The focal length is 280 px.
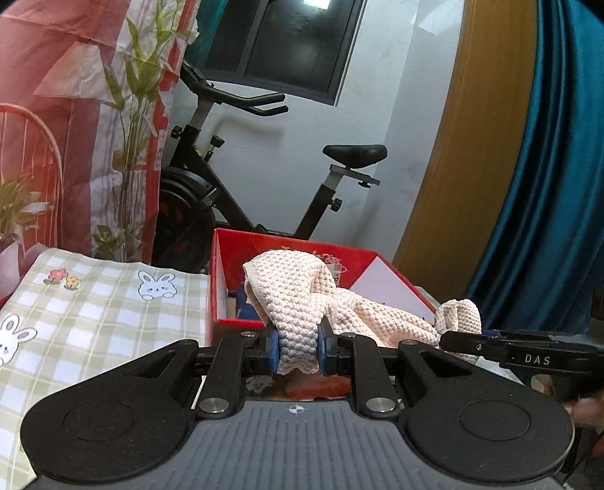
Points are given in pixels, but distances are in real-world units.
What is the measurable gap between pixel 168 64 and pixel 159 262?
0.828m

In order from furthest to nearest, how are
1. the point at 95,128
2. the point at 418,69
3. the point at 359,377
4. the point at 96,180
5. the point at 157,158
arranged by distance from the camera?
the point at 418,69
the point at 157,158
the point at 96,180
the point at 95,128
the point at 359,377

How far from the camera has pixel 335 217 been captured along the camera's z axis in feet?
4.706

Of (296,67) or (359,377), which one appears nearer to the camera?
(359,377)

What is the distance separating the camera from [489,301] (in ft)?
2.788

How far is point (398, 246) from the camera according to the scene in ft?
2.954

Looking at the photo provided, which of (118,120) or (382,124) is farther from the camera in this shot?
(382,124)

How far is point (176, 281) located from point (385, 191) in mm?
988

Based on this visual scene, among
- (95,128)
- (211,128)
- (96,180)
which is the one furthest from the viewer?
(211,128)

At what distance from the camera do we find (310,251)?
0.493 meters

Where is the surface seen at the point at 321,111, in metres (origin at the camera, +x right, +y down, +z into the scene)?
(0.095, -0.645, 1.249)

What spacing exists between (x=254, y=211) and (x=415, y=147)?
0.813 metres

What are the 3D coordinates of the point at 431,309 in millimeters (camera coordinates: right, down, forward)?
(192, 94, 378)

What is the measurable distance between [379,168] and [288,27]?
91.8 cm

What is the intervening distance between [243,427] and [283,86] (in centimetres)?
150.8

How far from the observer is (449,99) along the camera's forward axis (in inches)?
27.81

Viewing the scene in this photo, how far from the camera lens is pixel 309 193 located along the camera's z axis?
1383 millimetres

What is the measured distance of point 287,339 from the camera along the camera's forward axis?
12.4 centimetres

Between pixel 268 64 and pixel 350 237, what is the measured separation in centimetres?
102.6

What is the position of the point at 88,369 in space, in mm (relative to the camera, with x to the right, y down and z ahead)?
(-266, 152, 250)

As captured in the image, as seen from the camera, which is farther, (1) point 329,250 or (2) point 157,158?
(2) point 157,158

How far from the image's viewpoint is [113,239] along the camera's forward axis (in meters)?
0.716

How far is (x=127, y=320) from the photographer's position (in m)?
0.355
